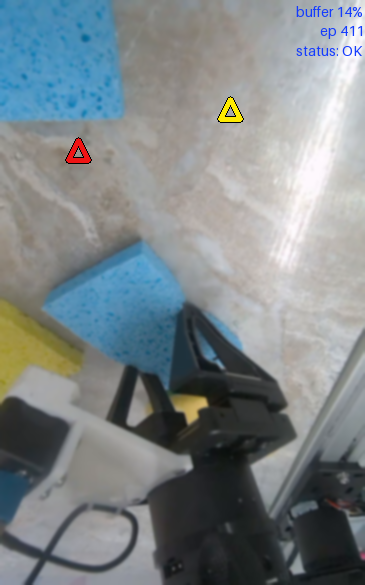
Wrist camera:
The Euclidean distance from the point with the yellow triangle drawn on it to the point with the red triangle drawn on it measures 8.0 cm.
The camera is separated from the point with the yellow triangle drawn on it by 19.2 cm.
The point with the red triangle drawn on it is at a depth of 20.4 cm.
